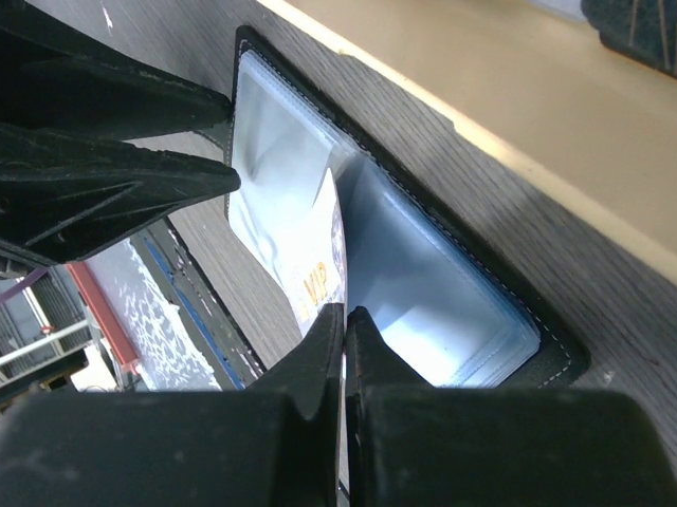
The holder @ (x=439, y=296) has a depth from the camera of 13 centimetres.
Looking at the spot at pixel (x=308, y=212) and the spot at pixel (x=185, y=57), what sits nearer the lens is the spot at pixel (x=308, y=212).
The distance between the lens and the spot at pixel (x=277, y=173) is 18 centimetres.
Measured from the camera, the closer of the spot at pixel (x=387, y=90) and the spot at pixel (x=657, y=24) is the spot at pixel (x=657, y=24).
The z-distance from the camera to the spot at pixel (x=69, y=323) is 356 centimetres.
